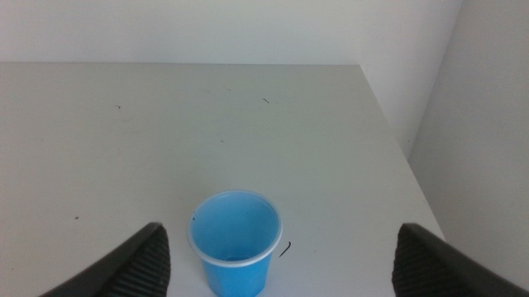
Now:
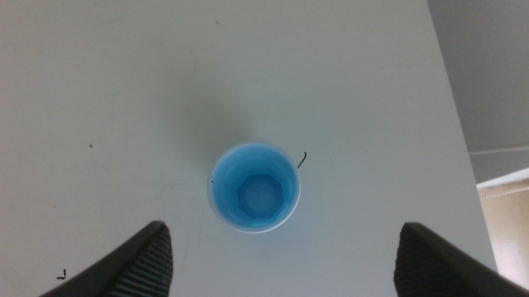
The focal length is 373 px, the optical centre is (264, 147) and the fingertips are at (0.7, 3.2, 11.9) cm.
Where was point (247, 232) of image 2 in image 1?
[227, 265]
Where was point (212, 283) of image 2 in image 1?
out of view
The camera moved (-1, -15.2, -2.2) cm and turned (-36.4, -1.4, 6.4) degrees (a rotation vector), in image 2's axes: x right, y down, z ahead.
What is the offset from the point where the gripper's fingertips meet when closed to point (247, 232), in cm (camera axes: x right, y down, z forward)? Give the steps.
In image 1: (227, 265)
Lens distortion: small
With the camera's turn undone = (227, 265) rotated by (36.4, 1.4, -6.4) degrees = (236, 23)
Disparity in y = 23 - 232 = -209 px
Pixels from centre = 23 - 147 = -124 px
Depth = (focal length * move down - pixels from centre * move ahead) / disparity = (373 * (-15.2) - (-124) * (-2.2)) / (-209) = (-5669.6 - 272.8) / (-209) = -5942.4 / (-209) = 28.4 cm
Right of the camera = (x - centre x) * depth / focal length = (247 - 264) * 28.4 / 373 = -1.3 cm
Down from the camera = (y - centre y) * depth / focal length = (232 - 147) * 28.4 / 373 = 6.5 cm
From the fingertips = (right, down, depth) - fingertips = (-1.3, 6.5, 28.4) - (0.7, 3.2, 11.9) = (-2.0, 3.3, 16.5) cm
Between the fingers? no
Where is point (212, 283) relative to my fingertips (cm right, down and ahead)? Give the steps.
In image 1: out of view, so can't triangulate
Depth ≈ 35.0 cm
Right of the camera = (x - centre x) * depth / focal length = (212 - 264) * 35.0 / 373 = -4.9 cm
Down from the camera = (y - centre y) * depth / focal length = (283 - 147) * 35.0 / 373 = 12.8 cm
From the fingertips = (right, down, depth) - fingertips = (-4.9, 12.8, 35.0) - (0.7, 3.2, 11.9) = (-5.6, 9.6, 23.1) cm
Between the fingers? no
